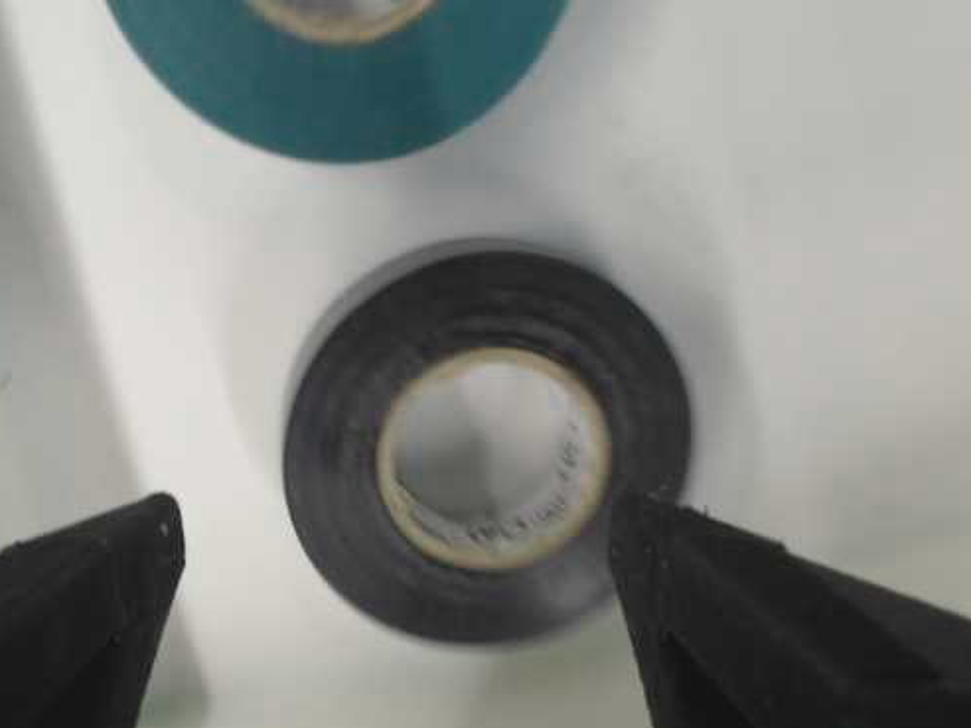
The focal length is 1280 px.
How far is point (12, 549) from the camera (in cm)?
12.8
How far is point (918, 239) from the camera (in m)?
0.221
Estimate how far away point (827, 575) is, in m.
0.118
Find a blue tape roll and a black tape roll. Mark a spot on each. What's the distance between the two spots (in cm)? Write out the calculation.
Blue tape roll: pixel (385, 97), depth ≈ 18.6 cm
Black tape roll: pixel (498, 300), depth ≈ 19.7 cm
Offset in the image plane ≈ 3.3 cm
Depth offset = 19.7 - 18.6 = 1.1 cm
Distance = √(offset in the image plane² + depth offset²) = √(3.3² + 1.1²) = 3.5 cm
